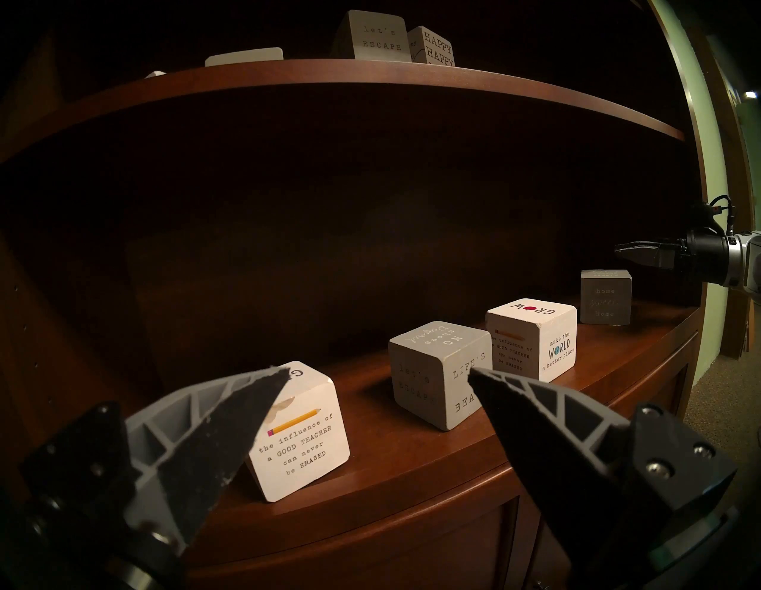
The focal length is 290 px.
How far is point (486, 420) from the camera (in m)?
0.259
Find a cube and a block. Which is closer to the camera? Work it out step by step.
Cube: at (606, 289), depth ≈ 40.3 cm
Block: at (532, 332), depth ≈ 28.9 cm
Depths: 28.9 < 40.3
Closer: block
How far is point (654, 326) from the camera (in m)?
0.367
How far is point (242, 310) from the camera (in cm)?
43.6
